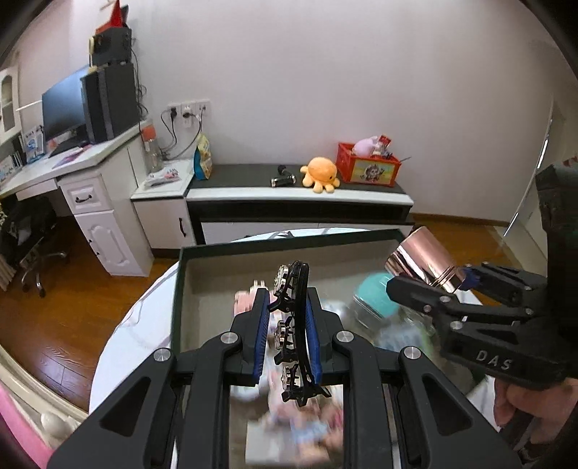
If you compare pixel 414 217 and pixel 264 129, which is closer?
pixel 264 129

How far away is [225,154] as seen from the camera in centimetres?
118.9

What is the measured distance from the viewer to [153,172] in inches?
41.00

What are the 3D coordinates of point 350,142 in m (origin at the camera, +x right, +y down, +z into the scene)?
(0.399, -0.568, 1.206)

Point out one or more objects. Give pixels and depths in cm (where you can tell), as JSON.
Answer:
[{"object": "open dark-rimmed box", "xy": [289, 240], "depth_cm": 25.2}, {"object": "red crate", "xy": [367, 166], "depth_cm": 108.5}, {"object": "low cabinet", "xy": [300, 197], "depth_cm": 99.2}, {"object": "desk", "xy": [72, 159]}, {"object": "teal-lidded jar", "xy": [376, 292], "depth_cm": 22.0}]

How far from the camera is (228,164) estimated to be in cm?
122.7

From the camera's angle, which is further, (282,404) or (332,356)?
(282,404)

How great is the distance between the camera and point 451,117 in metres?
1.060

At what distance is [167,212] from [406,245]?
106.1cm

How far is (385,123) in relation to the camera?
1.124 meters

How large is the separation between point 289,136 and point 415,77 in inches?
35.50

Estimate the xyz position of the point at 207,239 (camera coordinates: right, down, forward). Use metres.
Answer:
(-0.398, 0.008, 1.116)

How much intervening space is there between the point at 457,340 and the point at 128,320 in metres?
0.303

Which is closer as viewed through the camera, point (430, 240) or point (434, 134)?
point (430, 240)

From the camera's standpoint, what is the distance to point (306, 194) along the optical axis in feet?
3.327

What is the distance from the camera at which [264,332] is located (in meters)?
0.086

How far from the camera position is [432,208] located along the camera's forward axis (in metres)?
1.596

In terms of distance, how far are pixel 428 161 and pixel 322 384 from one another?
68.05 inches
